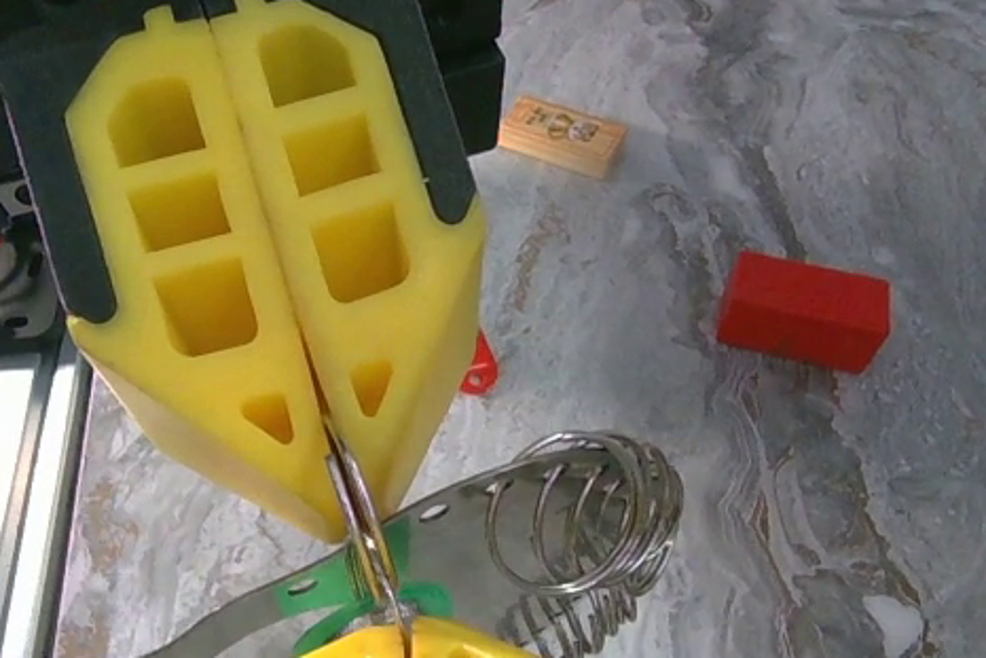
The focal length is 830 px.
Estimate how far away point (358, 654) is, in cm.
8.3
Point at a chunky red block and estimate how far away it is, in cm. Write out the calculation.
Position in the image: (802, 312)
Opposite edges: (796, 360), (817, 265)
Size in the image = √((817 − 796)² + (360 − 265)²) = 97 px
Physical size ≈ 4.0 cm
Depth = focal length × physical size / size in the image = 830 × 4.0 / 97 = 34.2 cm
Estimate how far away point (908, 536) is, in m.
0.301
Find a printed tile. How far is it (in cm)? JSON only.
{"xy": [561, 132], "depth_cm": 42.3}
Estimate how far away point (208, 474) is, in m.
0.108
